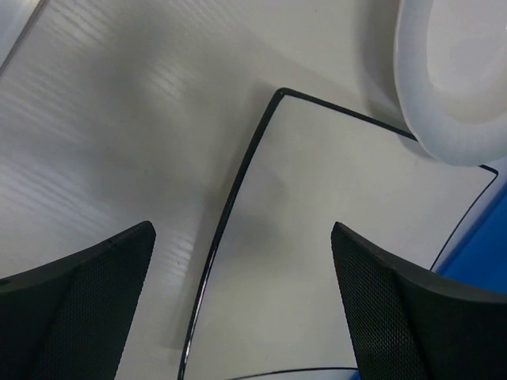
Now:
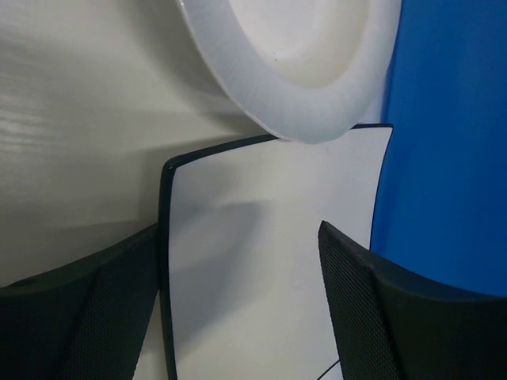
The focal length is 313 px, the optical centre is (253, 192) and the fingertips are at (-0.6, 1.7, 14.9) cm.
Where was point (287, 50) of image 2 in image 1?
[450, 84]
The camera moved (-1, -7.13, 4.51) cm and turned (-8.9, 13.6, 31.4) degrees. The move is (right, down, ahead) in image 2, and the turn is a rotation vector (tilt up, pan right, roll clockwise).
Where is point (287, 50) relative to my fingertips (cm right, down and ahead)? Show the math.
Same point in image 1: (450, 84)
Lens distortion: small
Corrected for the turn = (450, 84) rotated by (8.9, -13.6, -31.4) degrees = (280, -29)
Shift in y = -29 - 50 = -79 px
Pixels from centre = -29 - 192 = -221 px
Depth = (focal length × move down - pixels from centre × move ahead) / shift = (313 × (-7.13) - (-221) × 4.51) / (-79) = (-2231.69 - (-996.71)) / (-79) = -1234.98 / (-79) = 15.6 cm
Right of the camera = (x - centre x) × depth / focal length = (287 - 253) × 15.6 / 313 = 1.7 cm
Down from the camera = (y - centre y) × depth / focal length = (50 - 192) × 15.6 / 313 = -7.1 cm
Offset = (right, down, depth) - fingertips = (1.7, -7.1, 15.6) - (-0.6, 1.7, 14.9) = (2.3, -8.8, 0.7) cm
Between the fingers? no
